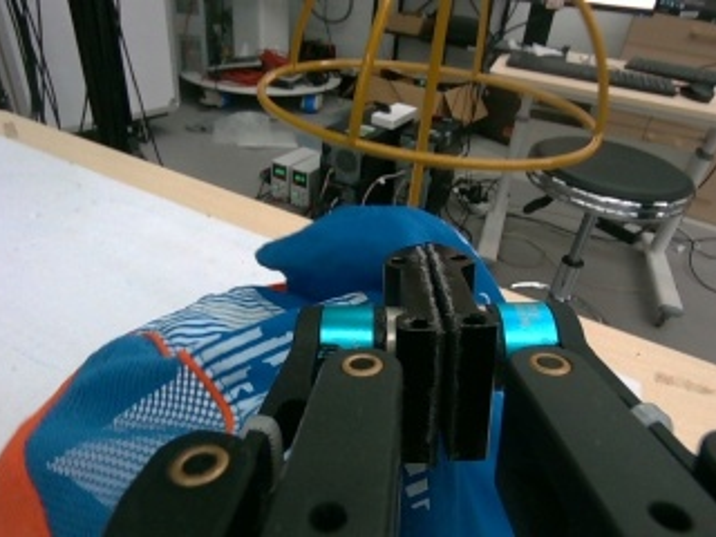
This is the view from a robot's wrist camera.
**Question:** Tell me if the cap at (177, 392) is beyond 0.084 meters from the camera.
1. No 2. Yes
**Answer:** 2. Yes

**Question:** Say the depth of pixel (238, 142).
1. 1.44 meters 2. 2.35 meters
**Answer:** 2. 2.35 meters

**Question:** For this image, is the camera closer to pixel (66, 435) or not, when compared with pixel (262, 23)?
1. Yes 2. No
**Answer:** 1. Yes

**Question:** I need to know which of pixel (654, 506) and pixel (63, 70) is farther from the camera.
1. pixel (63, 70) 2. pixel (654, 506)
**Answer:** 1. pixel (63, 70)

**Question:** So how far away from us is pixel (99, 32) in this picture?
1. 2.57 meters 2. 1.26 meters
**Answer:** 2. 1.26 meters

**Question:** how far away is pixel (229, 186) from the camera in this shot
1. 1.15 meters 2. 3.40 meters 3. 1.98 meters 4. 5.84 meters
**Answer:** 3. 1.98 meters

